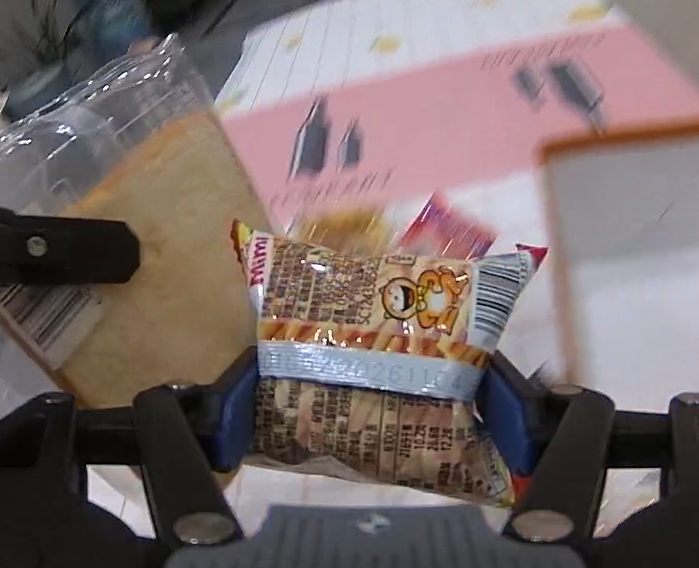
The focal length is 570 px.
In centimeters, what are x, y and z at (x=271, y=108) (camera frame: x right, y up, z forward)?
(-10.8, 23.7, 76.0)

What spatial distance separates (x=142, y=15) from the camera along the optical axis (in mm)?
2490

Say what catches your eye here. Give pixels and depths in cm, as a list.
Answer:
- Mimi snack bag [377, 322]: 12.2 cm

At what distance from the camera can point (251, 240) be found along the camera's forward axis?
5.25 inches

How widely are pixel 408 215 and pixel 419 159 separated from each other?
84 mm

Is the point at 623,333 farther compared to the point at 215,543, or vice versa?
the point at 623,333

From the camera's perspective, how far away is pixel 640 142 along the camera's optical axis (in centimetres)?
31.6

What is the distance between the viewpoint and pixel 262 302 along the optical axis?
0.418 feet

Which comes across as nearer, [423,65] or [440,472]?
[440,472]

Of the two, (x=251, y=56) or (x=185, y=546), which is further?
(x=251, y=56)

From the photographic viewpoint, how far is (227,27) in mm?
2667

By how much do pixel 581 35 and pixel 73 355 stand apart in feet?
2.334

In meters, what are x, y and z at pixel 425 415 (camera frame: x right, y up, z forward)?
(0.016, -0.028, 0.118)

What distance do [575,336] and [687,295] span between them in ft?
0.283

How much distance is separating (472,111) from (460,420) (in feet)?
1.767

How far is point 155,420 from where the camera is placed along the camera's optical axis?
84 millimetres

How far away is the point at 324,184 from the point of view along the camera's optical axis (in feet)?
1.915

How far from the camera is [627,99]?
52.6 cm
